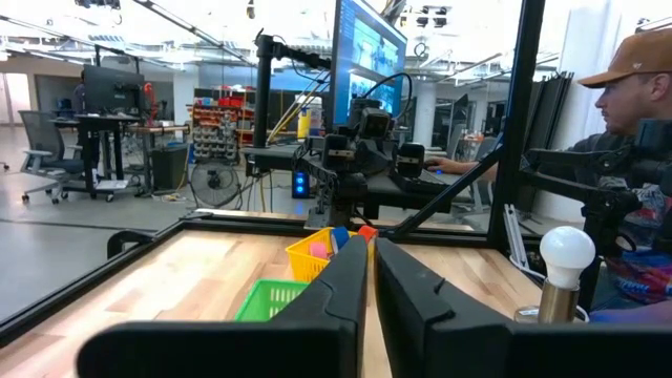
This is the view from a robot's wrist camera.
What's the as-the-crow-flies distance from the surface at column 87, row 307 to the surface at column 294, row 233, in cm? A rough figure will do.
39 cm.
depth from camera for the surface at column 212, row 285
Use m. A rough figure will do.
0.55 m.
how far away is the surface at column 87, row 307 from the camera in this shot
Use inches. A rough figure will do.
19 in.
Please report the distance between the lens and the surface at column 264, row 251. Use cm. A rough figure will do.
68 cm.
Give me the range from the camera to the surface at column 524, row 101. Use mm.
647 mm.
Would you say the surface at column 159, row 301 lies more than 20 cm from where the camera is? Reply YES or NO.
YES.
